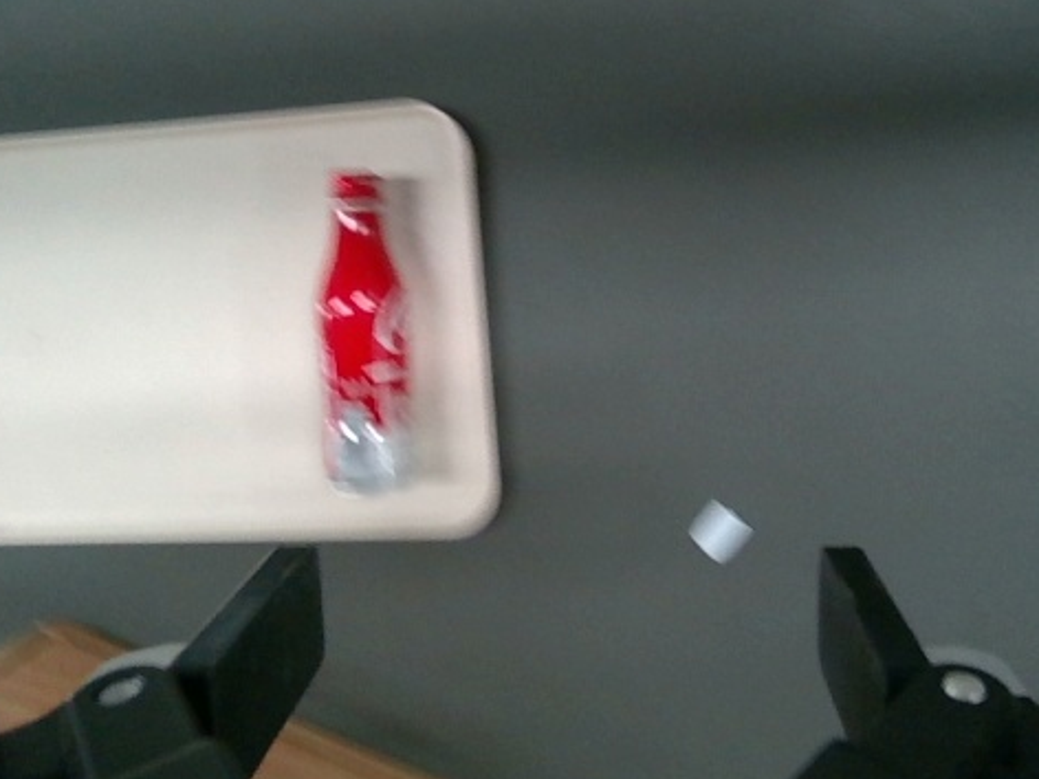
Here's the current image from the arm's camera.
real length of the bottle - 19.8 cm
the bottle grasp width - 4.8 cm
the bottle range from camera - 49.4 cm
